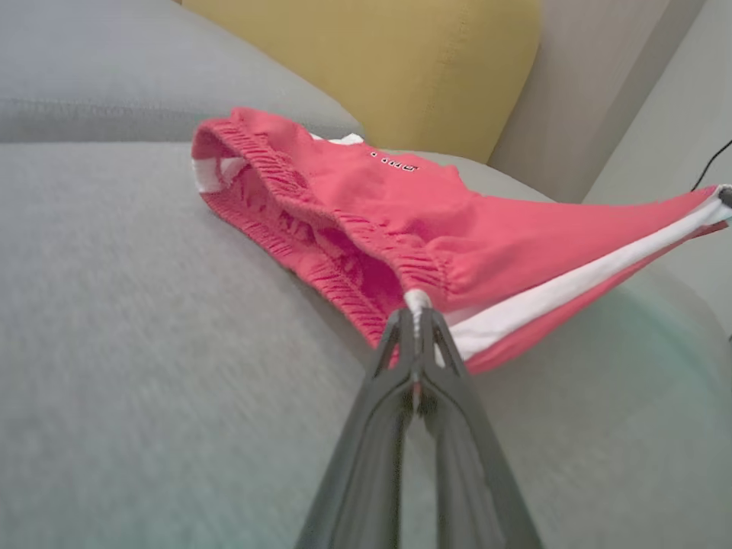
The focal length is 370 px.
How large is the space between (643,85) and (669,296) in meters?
0.676

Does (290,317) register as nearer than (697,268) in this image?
Yes

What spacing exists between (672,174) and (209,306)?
1086mm

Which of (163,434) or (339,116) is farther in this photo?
(339,116)

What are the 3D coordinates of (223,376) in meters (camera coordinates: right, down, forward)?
(-0.050, 0.037, 0.139)

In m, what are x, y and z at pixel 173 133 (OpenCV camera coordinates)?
(-0.229, -0.168, 0.480)

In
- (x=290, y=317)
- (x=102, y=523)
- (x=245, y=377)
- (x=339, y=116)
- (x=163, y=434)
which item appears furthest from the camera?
(x=339, y=116)

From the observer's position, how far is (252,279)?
183mm

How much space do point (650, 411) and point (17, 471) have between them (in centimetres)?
28.0

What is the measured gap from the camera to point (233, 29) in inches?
43.06

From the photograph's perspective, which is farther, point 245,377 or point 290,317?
point 290,317

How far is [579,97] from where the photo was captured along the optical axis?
2.499ft

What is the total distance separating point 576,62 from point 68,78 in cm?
86.4

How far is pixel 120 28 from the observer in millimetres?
627

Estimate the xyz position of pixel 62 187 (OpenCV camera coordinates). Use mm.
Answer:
(-162, -47, 217)

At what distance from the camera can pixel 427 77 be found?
66.5cm

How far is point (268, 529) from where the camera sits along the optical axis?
104 millimetres

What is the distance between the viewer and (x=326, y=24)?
82.1 centimetres

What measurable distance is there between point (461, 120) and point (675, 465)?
66.7 cm

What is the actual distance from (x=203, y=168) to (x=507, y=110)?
73.7cm

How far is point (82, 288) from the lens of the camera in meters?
0.156

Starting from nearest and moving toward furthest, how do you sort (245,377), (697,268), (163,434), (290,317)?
(163,434)
(245,377)
(290,317)
(697,268)

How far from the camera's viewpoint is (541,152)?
84.3cm
